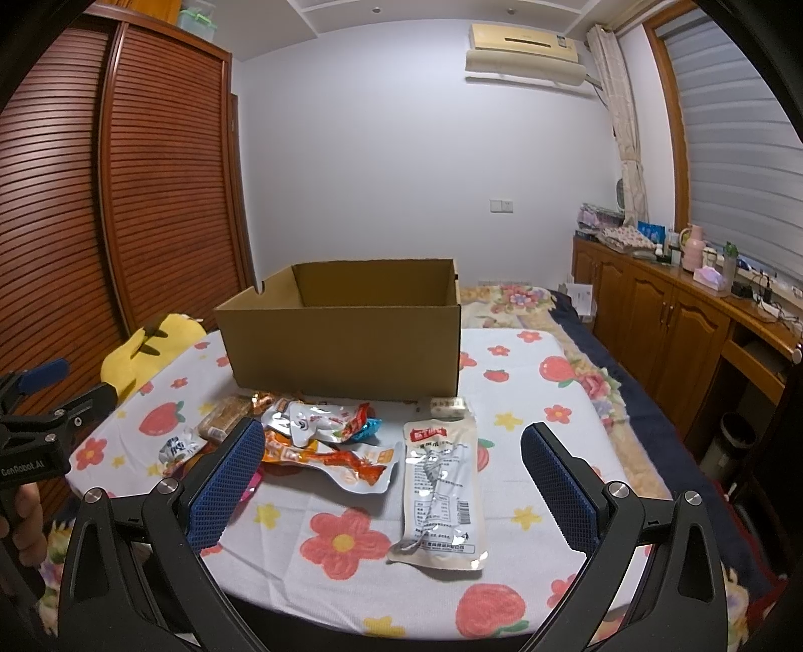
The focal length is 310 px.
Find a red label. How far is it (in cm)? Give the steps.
Position in the image: (416, 435)
Edge pixels: (409, 436), (446, 433)
Apparent size = sqrt((446 - 409)**2 + (436 - 433)**2) = 37 px
Real size ~ 3.8 cm
Depth = focal length * real size / apparent size = 310 * 3.8 / 37 = 31.8 cm
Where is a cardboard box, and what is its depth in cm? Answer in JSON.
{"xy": [350, 329], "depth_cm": 32.6}
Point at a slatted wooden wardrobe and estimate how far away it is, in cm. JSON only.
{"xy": [168, 209], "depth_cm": 81.8}
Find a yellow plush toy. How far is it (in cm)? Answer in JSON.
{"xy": [157, 345], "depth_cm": 67.2}
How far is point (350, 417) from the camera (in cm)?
32.4
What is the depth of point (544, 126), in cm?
165.6
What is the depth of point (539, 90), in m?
1.533
